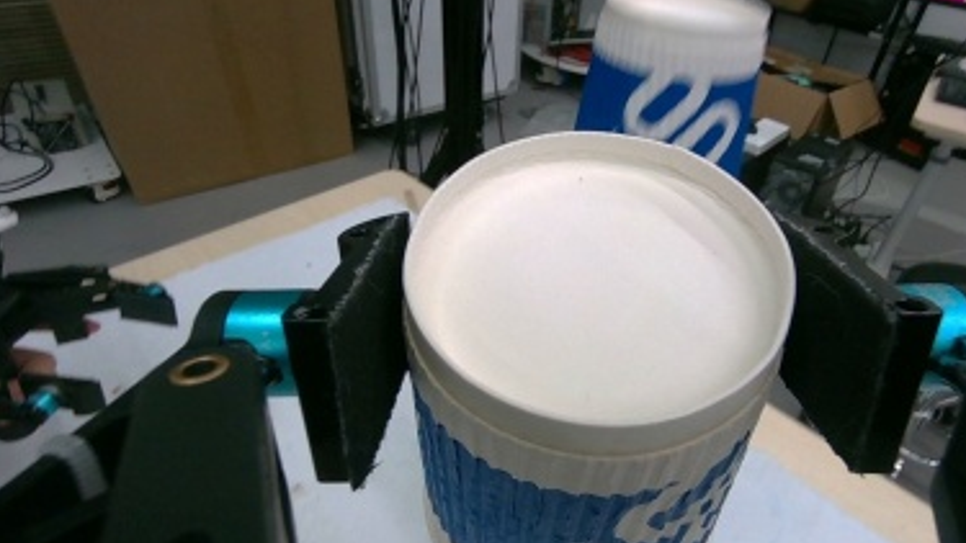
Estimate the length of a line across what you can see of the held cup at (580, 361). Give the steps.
Real size: about 5.1 cm
Edge pixels: (410, 361), (779, 361)
Size in pixels = 779 - 410 = 369 px
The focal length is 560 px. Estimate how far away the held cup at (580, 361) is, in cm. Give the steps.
Depth = focal length * real size / size in pixels = 560 * 5.1 / 369 = 7.7 cm
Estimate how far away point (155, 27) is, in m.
1.552
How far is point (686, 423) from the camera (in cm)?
7.0
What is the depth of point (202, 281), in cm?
59.0
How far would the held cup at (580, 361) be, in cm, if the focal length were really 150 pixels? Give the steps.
Depth = focal length * real size / size in pixels = 150 * 5.1 / 369 = 2.1 cm
